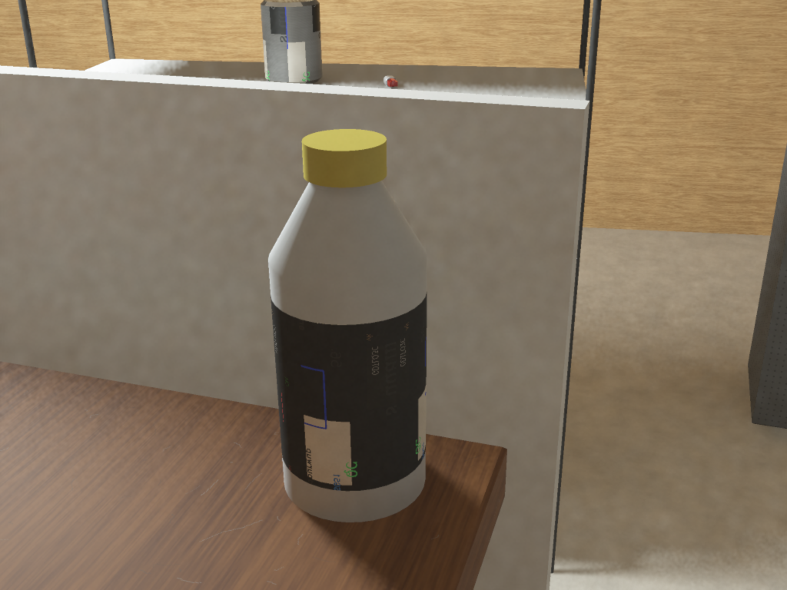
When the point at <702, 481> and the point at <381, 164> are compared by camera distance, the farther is the point at <702, 481>.
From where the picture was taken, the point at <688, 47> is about 266.7cm away.
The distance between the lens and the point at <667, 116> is 275.8cm.
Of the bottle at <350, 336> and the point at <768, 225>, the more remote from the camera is the point at <768, 225>.
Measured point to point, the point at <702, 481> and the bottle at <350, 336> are 153.9cm apart.
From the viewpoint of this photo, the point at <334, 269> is 31.2cm away.
